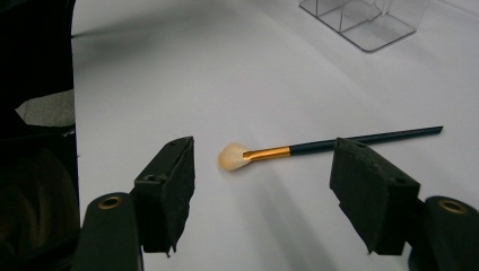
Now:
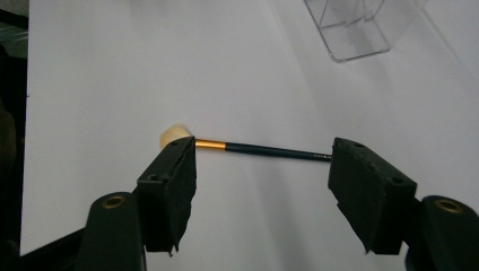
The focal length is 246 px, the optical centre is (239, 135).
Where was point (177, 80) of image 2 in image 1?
[221, 106]
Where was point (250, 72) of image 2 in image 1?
[289, 82]
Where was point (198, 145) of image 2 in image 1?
[260, 155]
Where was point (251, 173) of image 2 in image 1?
[326, 169]
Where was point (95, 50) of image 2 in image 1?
[138, 102]
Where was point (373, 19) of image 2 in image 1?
[388, 14]
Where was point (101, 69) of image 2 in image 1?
[146, 116]
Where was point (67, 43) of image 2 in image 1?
[112, 104]
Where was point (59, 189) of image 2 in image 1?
hidden
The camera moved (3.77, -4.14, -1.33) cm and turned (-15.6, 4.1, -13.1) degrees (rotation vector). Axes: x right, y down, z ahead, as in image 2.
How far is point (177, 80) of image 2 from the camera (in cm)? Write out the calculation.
Same point in image 1: (221, 106)
Lens distortion: small
Without the rotation = (221, 106) rotated by (15.6, -4.1, 13.1) degrees = (217, 28)
Disparity in y = 28 - 80 = -52 px
Pixels from centre = 28 - 135 = -107 px
Depth = (focal length * move down - pixels from centre * move ahead) / disparity = (246 * (-4.14) - (-107) * (-1.33)) / (-52) = (-1018.44 - 142.31) / (-52) = -1160.75 / (-52) = 22.3 cm
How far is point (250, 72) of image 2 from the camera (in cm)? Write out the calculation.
Same point in image 1: (289, 82)
Lens distortion: small
Without the rotation = (289, 82) rotated by (15.6, -4.1, 13.1) degrees = (294, 20)
Disparity in y = 20 - 72 = -52 px
Pixels from centre = 20 - 135 = -115 px
Depth = (focal length * move down - pixels from centre * move ahead) / disparity = (246 * (-4.14) - (-115) * (-1.33)) / (-52) = (-1018.44 - 152.95) / (-52) = -1171.39 / (-52) = 22.5 cm
